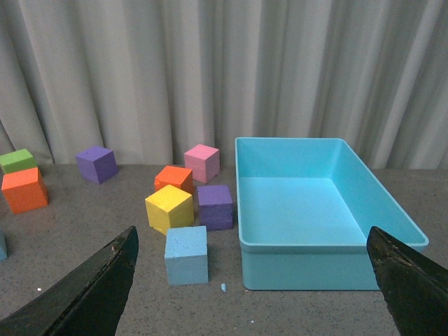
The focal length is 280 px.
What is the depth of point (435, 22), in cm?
55.8
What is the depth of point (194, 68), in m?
0.614
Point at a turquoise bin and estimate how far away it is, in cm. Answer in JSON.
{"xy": [311, 202], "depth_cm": 57.9}
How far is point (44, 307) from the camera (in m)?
0.063
